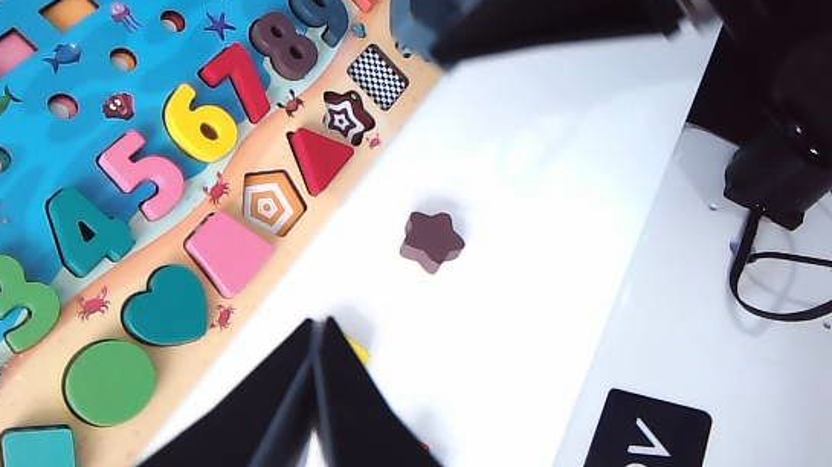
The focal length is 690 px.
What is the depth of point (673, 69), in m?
0.50
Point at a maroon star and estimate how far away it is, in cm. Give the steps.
Location: (432, 241)
Opposite edges: (406, 223), (457, 255)
Span in pixels = √((457 − 406)² + (255 − 223)²) = 60 px
Real span ≈ 3.1 cm
Depth = focal length × real span / span in pixels = 690 × 3.1 / 60 = 35.6 cm
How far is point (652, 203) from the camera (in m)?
0.43
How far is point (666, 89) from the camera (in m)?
0.48
